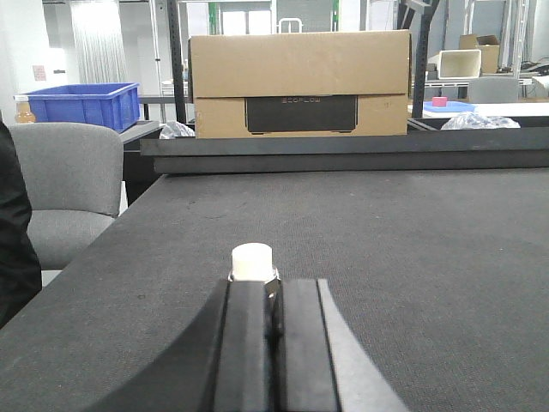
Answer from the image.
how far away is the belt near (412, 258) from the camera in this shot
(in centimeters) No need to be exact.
Maybe 53 cm.
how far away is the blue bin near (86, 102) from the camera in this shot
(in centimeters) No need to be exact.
Maybe 136 cm.
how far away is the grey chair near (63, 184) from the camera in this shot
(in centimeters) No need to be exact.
Maybe 111 cm.
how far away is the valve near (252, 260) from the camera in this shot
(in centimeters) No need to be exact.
Maybe 35 cm.
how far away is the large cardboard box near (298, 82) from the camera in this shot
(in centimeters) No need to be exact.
Maybe 87 cm.
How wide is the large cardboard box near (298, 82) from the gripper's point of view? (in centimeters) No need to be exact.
21 cm or so.
